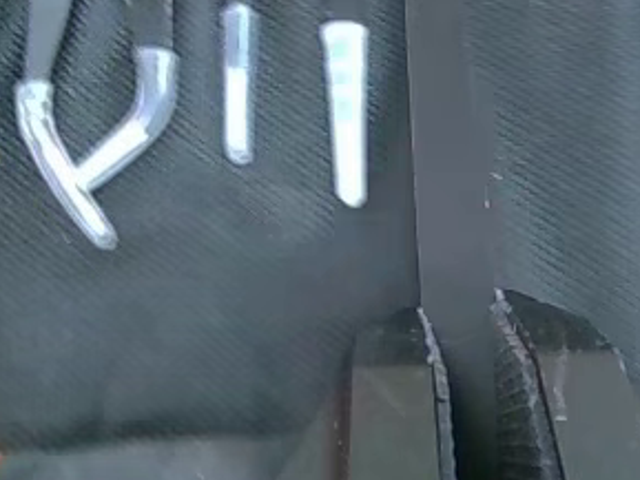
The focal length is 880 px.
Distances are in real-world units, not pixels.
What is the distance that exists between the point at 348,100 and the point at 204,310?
3.5cm

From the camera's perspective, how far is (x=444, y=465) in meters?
0.065

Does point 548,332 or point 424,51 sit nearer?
point 548,332

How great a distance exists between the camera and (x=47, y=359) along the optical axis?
0.116 meters

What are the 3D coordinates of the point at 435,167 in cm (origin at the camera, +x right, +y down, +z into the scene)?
(1.3, -0.9, 10.2)

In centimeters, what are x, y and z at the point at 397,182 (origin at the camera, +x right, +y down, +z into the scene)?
(1.1, -0.8, 12.0)

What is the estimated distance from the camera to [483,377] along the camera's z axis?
9.1 cm

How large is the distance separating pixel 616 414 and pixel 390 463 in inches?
0.73

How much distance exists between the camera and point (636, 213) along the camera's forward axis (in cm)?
11.9

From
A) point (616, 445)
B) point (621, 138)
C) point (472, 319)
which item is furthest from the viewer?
point (621, 138)

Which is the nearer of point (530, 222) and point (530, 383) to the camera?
point (530, 383)

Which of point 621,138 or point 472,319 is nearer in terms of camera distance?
point 472,319

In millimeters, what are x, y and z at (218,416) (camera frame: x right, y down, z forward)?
(-13, 23, 113)

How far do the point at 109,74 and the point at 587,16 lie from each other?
0.070 m

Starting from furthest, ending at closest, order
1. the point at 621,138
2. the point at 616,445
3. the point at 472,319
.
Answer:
1. the point at 621,138
2. the point at 472,319
3. the point at 616,445

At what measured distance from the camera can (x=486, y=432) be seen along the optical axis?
0.088 m

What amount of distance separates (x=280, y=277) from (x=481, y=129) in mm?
35

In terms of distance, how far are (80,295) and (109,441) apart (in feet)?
0.064

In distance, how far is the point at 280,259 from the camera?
0.389 ft

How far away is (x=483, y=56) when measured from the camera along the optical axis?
0.416 ft

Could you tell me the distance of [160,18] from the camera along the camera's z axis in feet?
0.409

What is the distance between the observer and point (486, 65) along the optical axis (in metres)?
0.126
